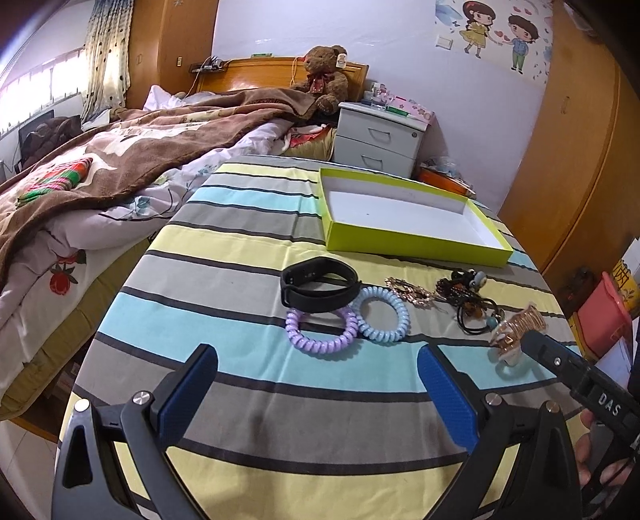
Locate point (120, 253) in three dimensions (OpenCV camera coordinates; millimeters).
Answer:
(-415, -47, 398)

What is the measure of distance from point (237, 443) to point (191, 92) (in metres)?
2.373

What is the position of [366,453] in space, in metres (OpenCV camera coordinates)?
(0.031, 0.109, 0.120)

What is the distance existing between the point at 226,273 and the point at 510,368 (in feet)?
0.948

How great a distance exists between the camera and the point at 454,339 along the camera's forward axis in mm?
193

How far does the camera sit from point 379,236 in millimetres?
240

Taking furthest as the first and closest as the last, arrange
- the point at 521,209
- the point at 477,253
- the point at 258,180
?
the point at 521,209 → the point at 258,180 → the point at 477,253

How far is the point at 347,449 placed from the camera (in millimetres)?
121

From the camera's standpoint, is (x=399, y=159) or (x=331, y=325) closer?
(x=331, y=325)

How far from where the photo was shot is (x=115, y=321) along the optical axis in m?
0.151

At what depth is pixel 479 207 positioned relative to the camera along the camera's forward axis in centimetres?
44.5

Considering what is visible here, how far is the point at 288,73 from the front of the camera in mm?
1242

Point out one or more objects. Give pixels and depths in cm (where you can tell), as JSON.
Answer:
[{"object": "window", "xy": [28, 95]}, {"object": "striped table", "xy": [248, 407], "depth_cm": 13.3}]

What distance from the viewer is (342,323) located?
19.1 centimetres

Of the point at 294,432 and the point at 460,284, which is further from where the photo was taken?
the point at 460,284

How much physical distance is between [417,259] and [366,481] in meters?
0.230

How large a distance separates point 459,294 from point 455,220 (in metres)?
0.204

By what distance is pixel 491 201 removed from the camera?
121.6 centimetres
